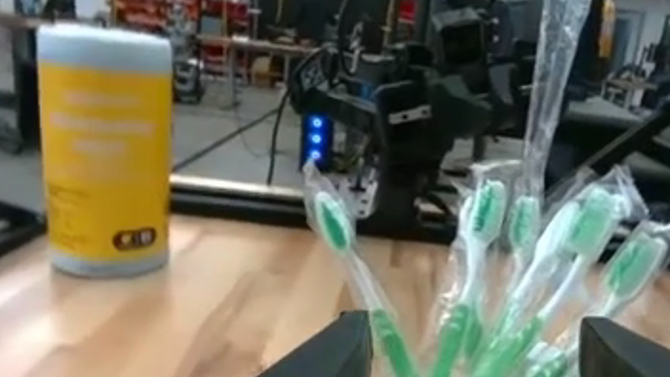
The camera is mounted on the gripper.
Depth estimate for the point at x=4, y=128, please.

145.4 inches

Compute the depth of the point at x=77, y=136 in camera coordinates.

18.1 inches

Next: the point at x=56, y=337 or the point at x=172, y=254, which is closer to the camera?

the point at x=56, y=337

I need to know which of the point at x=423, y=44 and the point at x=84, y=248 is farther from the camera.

the point at x=423, y=44

